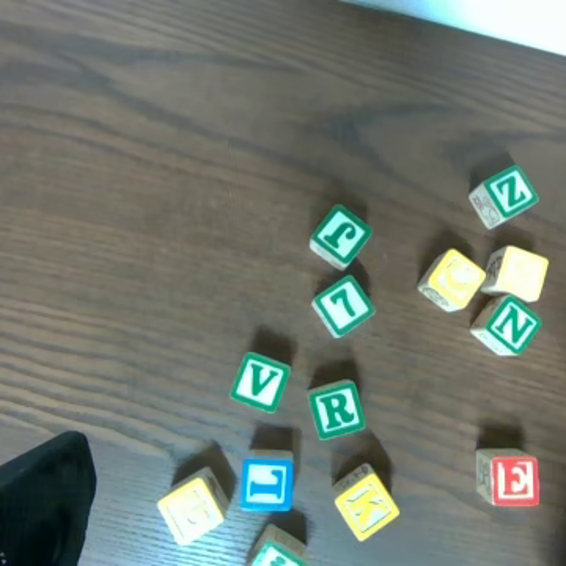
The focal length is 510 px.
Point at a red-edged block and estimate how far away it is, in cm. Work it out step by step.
Location: (508, 486)
Endpoints: (477, 478), (538, 478)
Size in pixels = 538 - 477 = 61 px
Physical size ≈ 3.8 cm
Depth = focal length * physical size / size in pixels = 510 * 3.8 / 61 = 31.8 cm
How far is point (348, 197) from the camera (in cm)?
37.0
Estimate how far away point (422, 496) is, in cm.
34.5
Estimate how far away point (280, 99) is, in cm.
37.7
